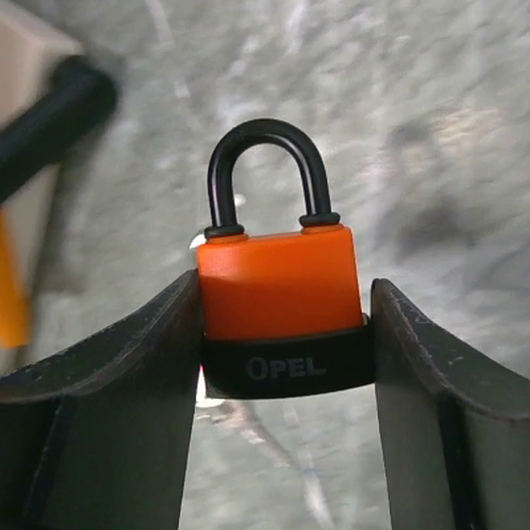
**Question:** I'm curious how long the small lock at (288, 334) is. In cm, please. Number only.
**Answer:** 7.1

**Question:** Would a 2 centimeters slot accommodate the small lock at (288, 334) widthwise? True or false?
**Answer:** False.

